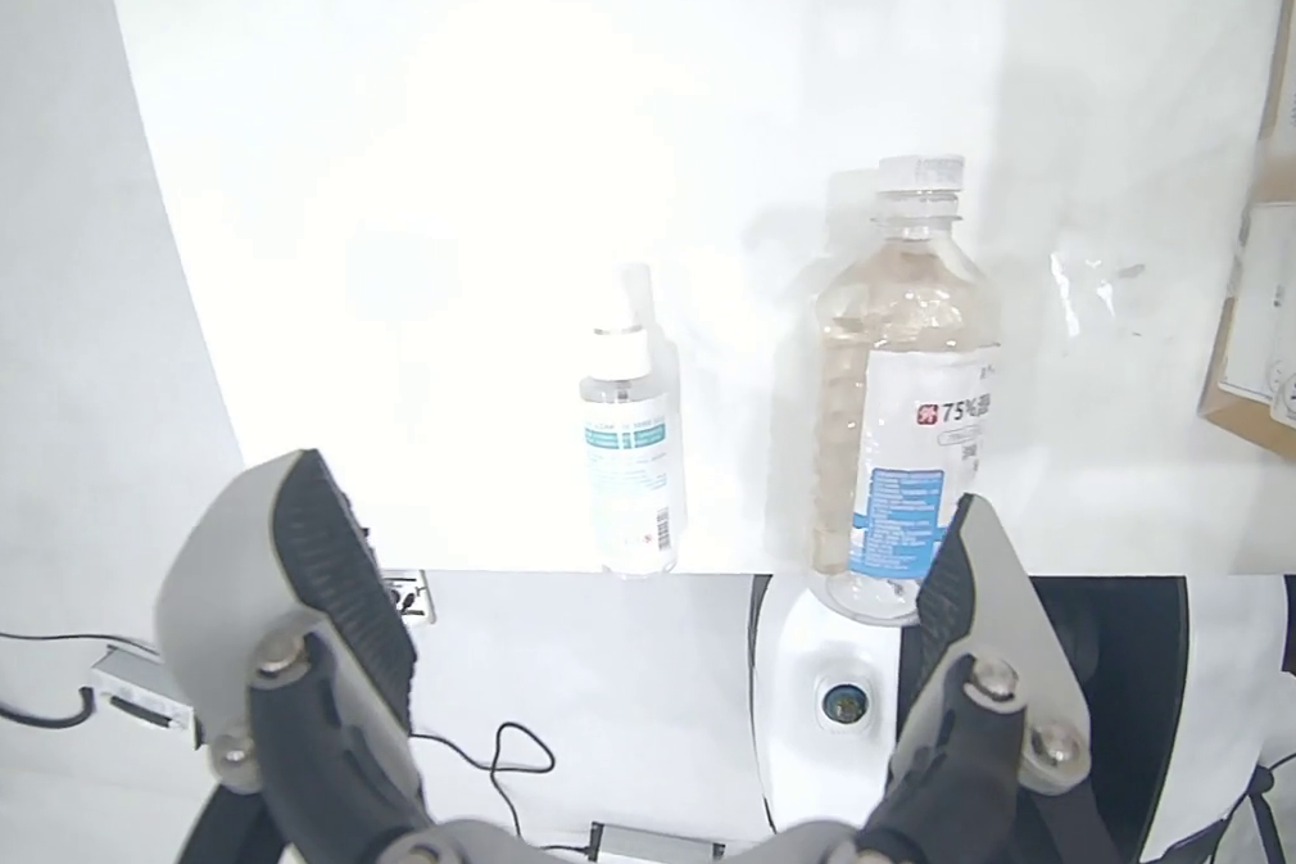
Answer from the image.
Judging from the image, the smaller spray bottle is about 13.8 cm long.
In camera coordinates, the smaller spray bottle has a depth of 25.9 cm.
Measured across, the smaller spray bottle comes to 3.6 cm.
